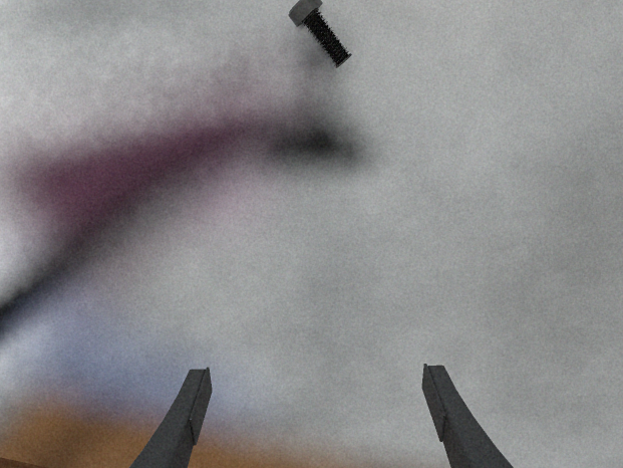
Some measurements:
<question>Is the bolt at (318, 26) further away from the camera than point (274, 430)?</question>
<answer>No</answer>
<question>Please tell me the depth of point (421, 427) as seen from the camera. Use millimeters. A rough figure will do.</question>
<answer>Point (421, 427) appears at a camera distance of 298 millimetres.</answer>
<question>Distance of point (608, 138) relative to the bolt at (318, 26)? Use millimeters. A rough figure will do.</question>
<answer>The distance separating the bolt at (318, 26) and point (608, 138) is roughly 159 millimetres.</answer>
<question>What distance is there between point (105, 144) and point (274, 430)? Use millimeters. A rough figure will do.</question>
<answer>Point (105, 144) and point (274, 430) are 218 millimetres apart.</answer>
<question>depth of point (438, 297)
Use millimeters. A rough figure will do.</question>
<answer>Point (438, 297) appears at a camera distance of 258 millimetres.</answer>
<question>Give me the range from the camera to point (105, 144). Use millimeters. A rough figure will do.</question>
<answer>Seen from the camera, point (105, 144) lies at a depth of 225 millimetres.</answer>
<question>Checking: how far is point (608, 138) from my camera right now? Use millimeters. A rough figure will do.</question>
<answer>The distance from the camera to point (608, 138) is 220 millimetres.</answer>
